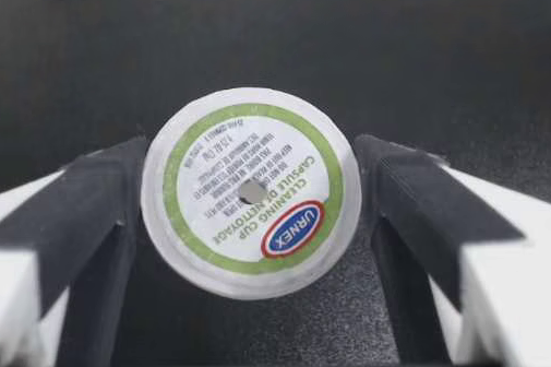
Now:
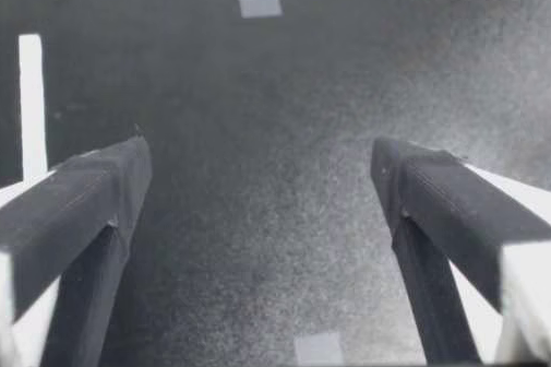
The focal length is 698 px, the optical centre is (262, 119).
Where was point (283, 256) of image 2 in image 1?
out of view
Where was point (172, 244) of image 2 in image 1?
out of view
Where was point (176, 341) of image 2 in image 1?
out of view
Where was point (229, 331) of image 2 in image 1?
out of view
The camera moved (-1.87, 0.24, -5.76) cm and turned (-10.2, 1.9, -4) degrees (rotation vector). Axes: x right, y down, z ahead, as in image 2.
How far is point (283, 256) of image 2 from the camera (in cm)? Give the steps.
Match in image 1: out of view, so can't triangulate
Depth by eye ≈ 28.9 cm
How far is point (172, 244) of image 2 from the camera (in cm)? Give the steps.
Match in image 1: out of view, so can't triangulate
Depth by eye ≈ 28.6 cm
